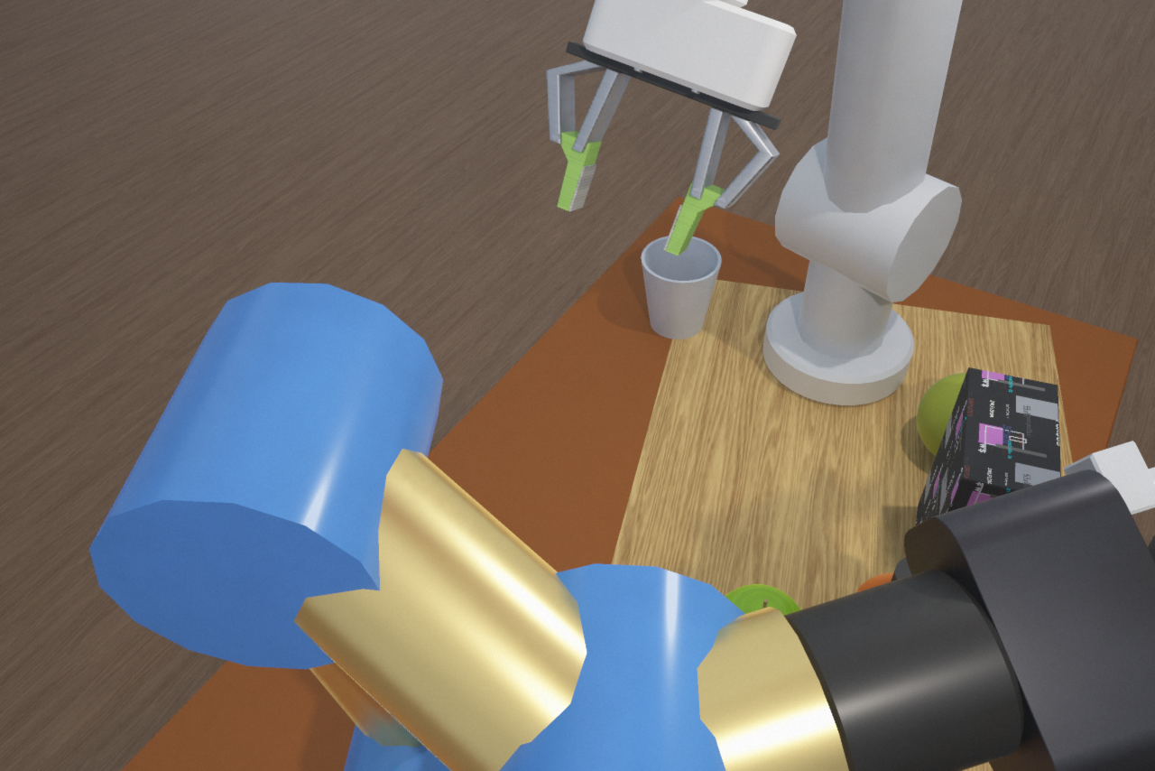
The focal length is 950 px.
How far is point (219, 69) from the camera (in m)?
3.452
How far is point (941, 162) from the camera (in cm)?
291.2
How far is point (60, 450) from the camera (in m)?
2.099
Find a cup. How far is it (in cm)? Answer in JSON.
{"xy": [679, 299], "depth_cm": 88.8}
